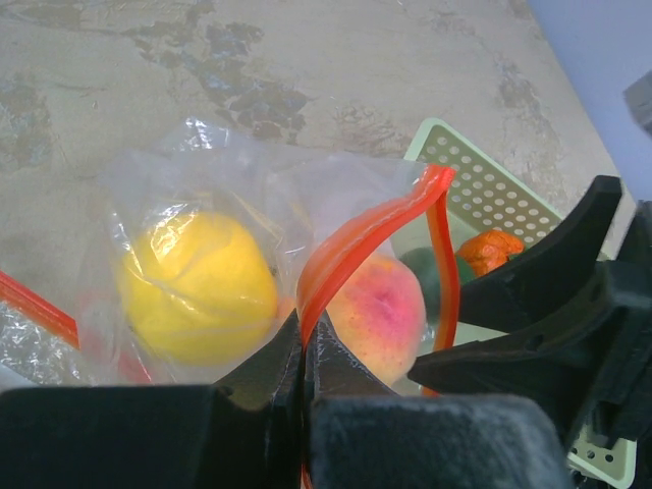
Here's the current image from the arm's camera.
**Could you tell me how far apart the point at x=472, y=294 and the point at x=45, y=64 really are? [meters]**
about 0.366 m

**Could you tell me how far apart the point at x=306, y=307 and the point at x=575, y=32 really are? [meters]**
about 0.760 m

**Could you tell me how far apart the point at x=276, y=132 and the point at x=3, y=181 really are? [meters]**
about 0.217 m

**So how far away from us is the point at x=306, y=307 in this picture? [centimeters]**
about 12.6 cm

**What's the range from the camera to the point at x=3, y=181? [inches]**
about 10.9 in

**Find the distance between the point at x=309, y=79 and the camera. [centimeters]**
about 41.6 cm

